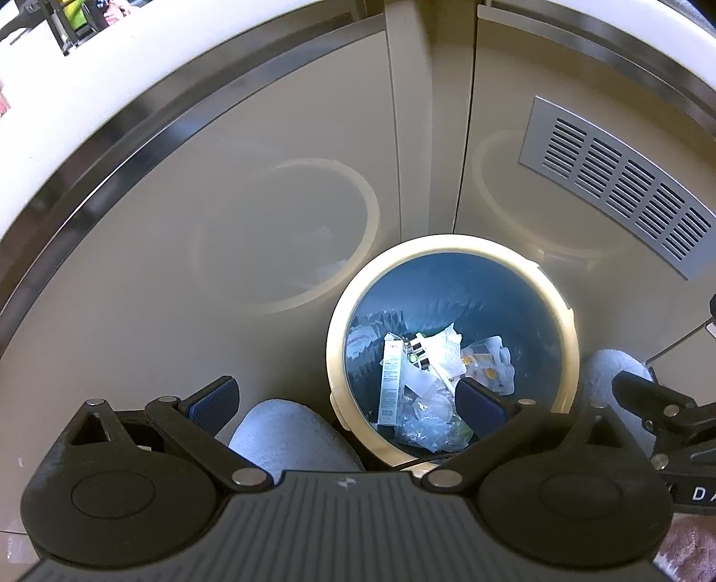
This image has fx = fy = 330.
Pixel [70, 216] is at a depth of 103 millimetres.
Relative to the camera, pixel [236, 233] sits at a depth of 201 millimetres.
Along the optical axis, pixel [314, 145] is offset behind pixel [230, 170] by 43 millimetres.
